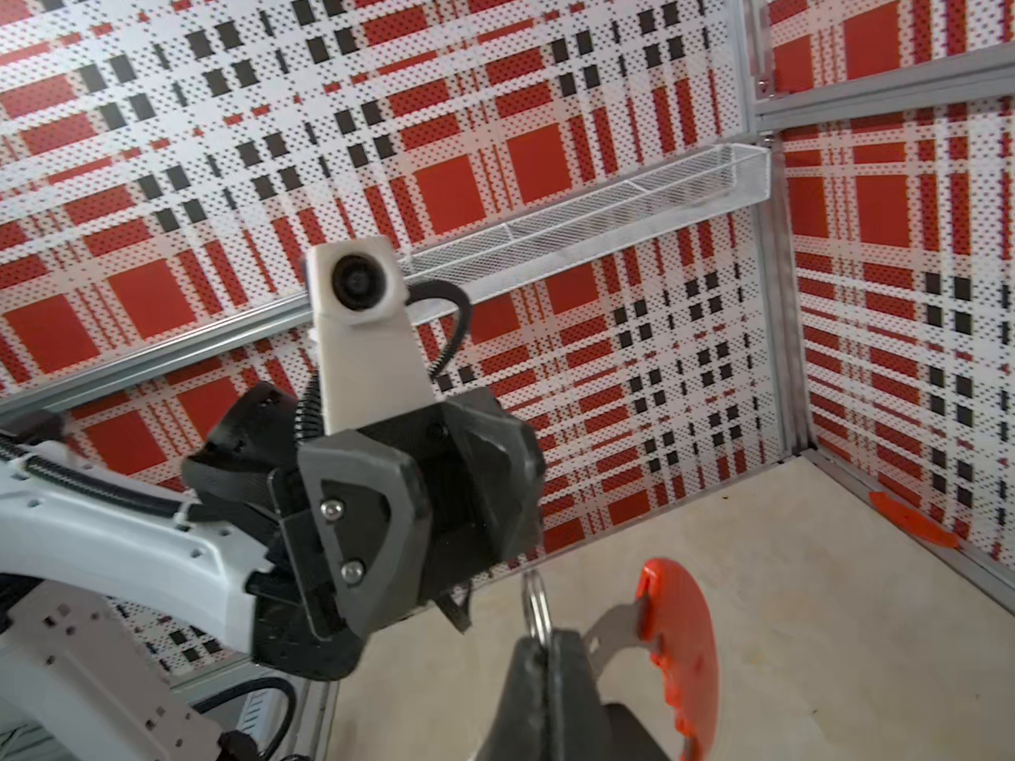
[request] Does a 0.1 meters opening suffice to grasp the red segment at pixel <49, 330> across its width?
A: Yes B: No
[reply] A
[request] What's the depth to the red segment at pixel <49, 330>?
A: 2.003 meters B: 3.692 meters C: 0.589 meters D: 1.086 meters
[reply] C
